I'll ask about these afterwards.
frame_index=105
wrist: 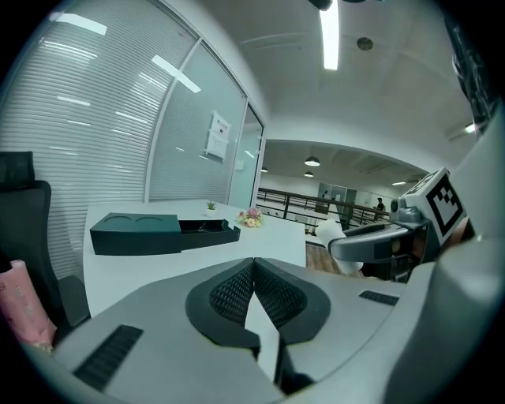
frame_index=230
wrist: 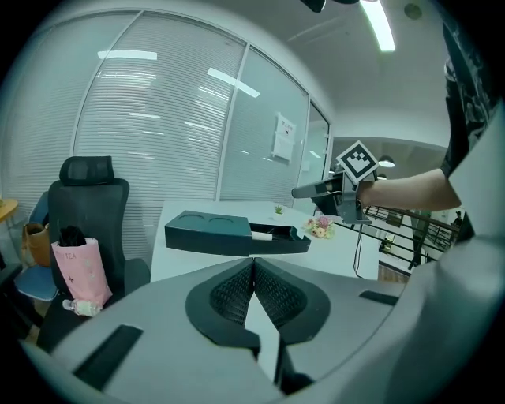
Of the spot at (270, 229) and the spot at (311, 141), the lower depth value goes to the spot at (270, 229).
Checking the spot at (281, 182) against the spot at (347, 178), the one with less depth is the spot at (347, 178).
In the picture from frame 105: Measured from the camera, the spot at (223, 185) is 1.61 m away.
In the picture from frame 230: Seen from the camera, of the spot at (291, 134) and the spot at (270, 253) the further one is the spot at (291, 134).
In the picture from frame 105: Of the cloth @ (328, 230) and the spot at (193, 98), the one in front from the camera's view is the cloth @ (328, 230).
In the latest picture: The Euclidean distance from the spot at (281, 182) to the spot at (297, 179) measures 0.36 m.
